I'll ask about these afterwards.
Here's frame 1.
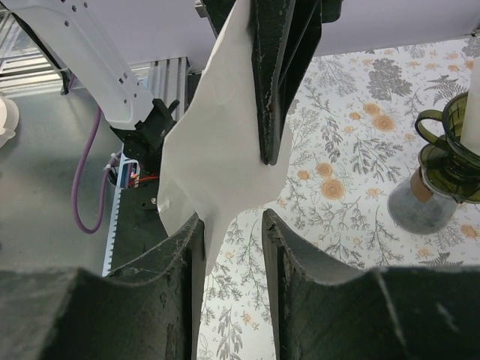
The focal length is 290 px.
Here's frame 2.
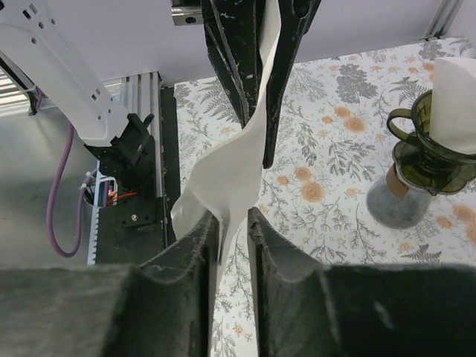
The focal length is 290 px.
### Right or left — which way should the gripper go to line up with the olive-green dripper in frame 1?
right

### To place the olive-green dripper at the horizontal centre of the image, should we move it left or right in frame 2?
left

